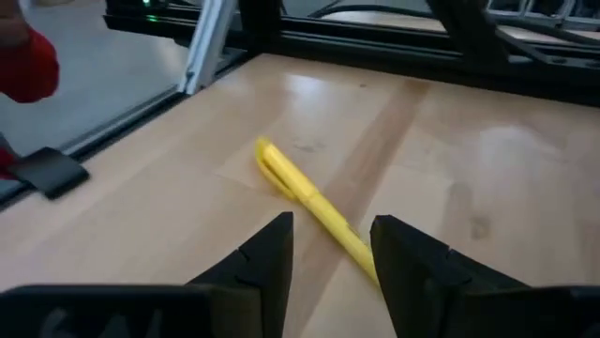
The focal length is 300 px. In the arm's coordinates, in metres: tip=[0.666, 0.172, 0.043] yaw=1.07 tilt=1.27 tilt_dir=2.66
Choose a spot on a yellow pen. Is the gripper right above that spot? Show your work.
Yellow pen: at (279, 170)
Where the gripper would land: (330, 275)
Error right in the picture: about -0.025 m
Error up in the picture: about 0.060 m
Picture right, in the arm's axes = (cos(yaw), sin(yaw)) = (cos(1.07), sin(1.07)) = (0.480, 0.877)
Picture up, in the arm's axes = (-sin(yaw), cos(yaw)) = (-0.877, 0.480)
Move = error right * picture right + error up * picture up = -0.025 * (0.480, 0.877) + 0.060 * (-0.877, 0.480) = (-0.065, 0.007) m
Target = tip + move = (0.666, 0.172) + (-0.065, 0.007) = (0.601, 0.179) m
Length of the move = sqrt((-0.065)^2 + 0.007^2) = 0.065 m
Lined up (within 0.02 m)? 0.065 >= 0.02, so no
